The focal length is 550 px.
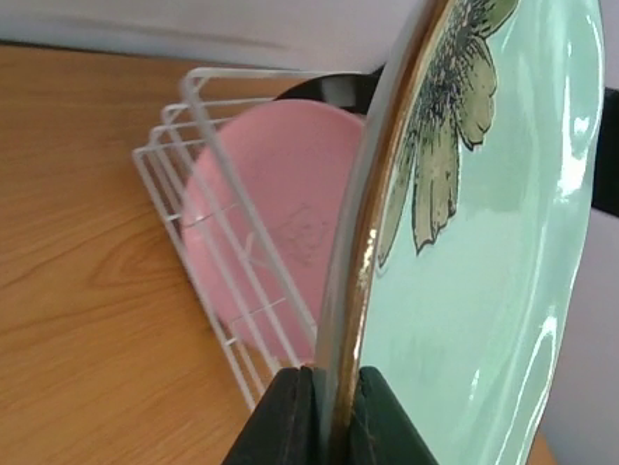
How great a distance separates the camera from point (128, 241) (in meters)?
0.430

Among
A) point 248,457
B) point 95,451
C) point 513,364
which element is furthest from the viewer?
point 95,451

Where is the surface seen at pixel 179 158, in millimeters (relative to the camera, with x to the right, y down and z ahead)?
(-120, -69, 508)

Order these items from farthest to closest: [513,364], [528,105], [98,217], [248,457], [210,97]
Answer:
1. [210,97]
2. [98,217]
3. [513,364]
4. [528,105]
5. [248,457]

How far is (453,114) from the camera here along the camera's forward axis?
5.41 inches

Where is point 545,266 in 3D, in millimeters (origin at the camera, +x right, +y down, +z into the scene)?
(96, 14, 221)

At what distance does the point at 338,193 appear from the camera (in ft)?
1.359

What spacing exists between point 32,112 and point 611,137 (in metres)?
0.397

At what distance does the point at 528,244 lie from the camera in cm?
20.6

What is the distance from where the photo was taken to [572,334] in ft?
2.826

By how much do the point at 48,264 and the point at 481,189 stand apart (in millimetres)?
312

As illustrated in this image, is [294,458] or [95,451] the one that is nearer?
[294,458]

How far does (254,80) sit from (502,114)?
21.33 inches

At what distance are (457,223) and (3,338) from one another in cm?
29.6

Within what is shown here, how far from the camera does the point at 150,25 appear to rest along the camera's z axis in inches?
19.80

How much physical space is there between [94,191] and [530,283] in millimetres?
334

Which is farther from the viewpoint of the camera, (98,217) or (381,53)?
(381,53)

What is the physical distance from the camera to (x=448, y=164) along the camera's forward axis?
0.469ft

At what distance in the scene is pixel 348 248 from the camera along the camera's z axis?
0.081 m

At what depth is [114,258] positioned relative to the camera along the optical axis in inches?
16.35

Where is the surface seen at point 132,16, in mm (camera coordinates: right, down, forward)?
(-157, -193, 477)

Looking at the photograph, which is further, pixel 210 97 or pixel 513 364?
pixel 210 97

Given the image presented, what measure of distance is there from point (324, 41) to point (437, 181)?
24.23 inches
